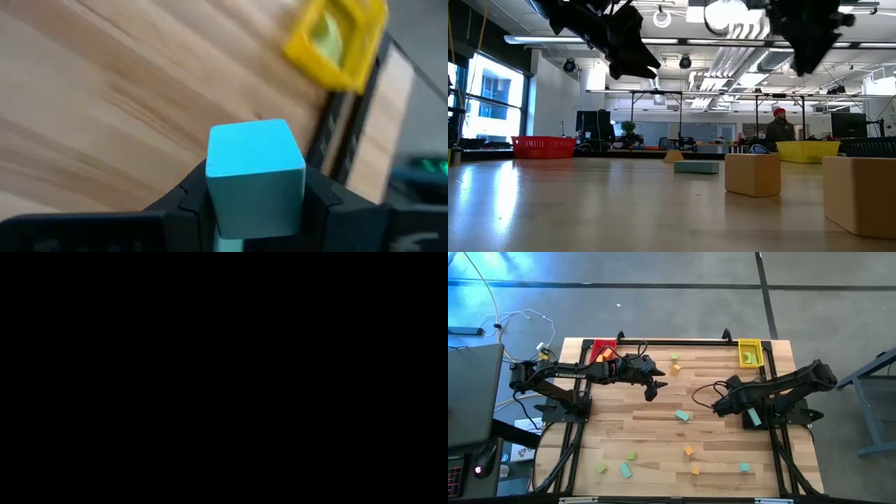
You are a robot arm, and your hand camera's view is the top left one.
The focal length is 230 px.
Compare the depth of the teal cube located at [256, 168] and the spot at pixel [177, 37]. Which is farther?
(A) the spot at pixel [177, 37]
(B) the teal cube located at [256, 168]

(A) the spot at pixel [177, 37]

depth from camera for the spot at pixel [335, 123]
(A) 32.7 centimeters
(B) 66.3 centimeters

(A) 32.7 centimeters

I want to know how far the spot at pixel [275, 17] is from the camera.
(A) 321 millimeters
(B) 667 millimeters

(A) 321 millimeters

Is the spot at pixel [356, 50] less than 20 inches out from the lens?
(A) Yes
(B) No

(A) Yes

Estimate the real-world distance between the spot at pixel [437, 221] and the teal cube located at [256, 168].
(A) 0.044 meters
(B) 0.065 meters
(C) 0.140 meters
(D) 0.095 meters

(A) 0.044 meters

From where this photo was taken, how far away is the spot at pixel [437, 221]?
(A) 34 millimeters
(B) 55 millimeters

(A) 34 millimeters

